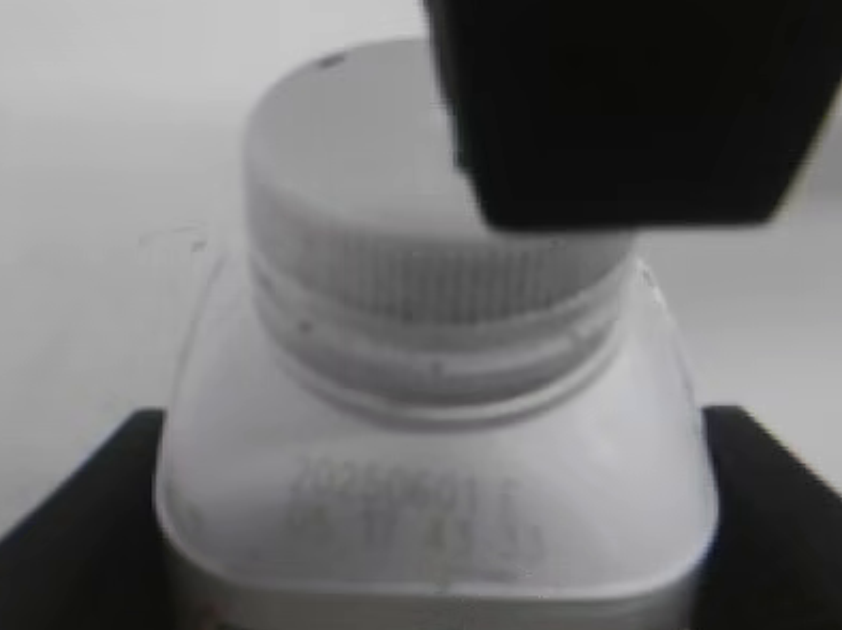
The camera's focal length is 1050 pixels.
The horizontal offset in the image from the tool tip to the cap at pixel 368,208 is 0.6 centimetres to the left.
To point straight at the cap at pixel 368,208, the robot's hand shifts in its camera picture up.
The bottle at pixel 432,528 lies roughly 2.5 centimetres from the fingertips.
